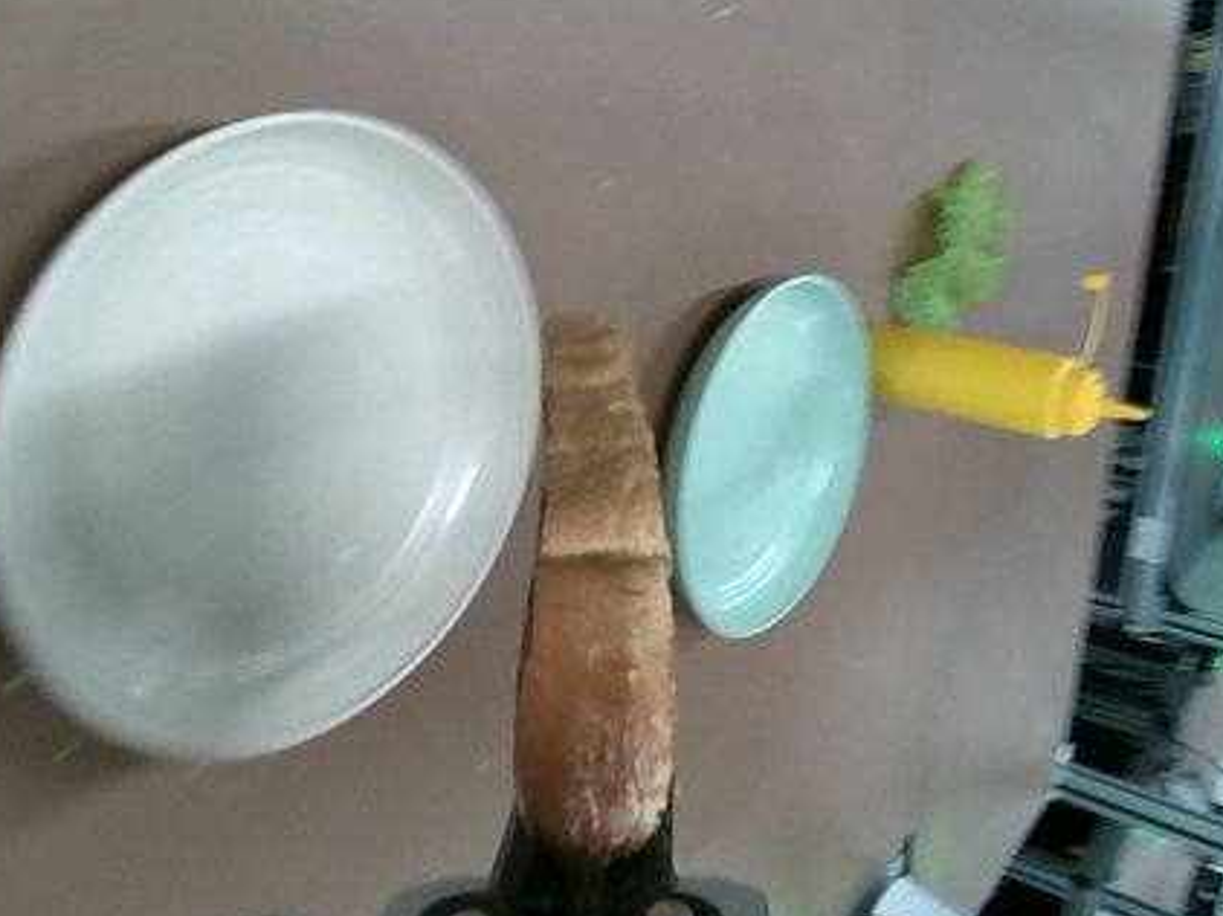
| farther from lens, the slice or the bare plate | The bare plate |
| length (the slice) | 3.7 centimetres |
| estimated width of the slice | 1.9 centimetres |
